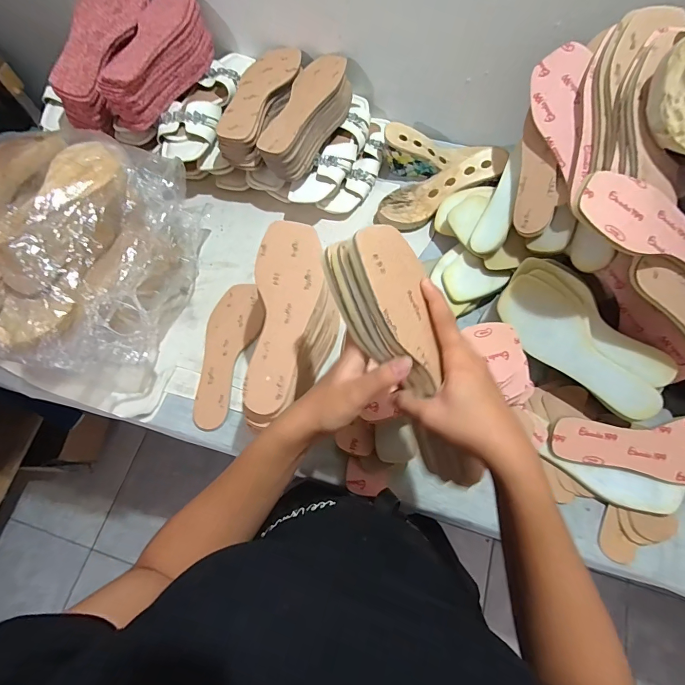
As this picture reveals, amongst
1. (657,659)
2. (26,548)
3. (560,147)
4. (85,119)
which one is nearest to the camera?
(560,147)

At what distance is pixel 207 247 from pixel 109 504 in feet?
3.539

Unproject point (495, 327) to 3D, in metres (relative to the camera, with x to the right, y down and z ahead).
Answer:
(0.211, -0.021, 0.516)

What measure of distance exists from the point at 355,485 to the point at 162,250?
457mm

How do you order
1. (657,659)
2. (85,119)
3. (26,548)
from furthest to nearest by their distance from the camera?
1. (26,548)
2. (657,659)
3. (85,119)

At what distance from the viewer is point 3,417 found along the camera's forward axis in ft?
3.621

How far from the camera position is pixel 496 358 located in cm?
49.9

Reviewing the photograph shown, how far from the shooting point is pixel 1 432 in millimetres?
1107

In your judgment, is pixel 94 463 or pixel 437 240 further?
pixel 94 463

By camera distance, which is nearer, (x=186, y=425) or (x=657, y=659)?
(x=186, y=425)

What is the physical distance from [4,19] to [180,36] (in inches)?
34.93

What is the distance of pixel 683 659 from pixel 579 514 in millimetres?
1150

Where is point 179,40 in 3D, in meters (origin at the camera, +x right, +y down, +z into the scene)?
(-0.267, -0.496, 0.611)

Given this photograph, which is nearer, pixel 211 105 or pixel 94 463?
pixel 211 105

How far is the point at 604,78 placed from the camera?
458 mm

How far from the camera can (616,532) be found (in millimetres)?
501

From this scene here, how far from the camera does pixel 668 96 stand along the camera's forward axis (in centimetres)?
38.8

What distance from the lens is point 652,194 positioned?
1.354 ft

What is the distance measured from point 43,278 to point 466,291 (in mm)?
569

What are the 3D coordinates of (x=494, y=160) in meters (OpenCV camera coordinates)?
(0.259, -0.310, 0.634)

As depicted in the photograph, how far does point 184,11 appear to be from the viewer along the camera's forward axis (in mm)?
629

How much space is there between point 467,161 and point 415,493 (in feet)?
1.823

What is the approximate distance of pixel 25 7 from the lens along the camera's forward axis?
1.050 m
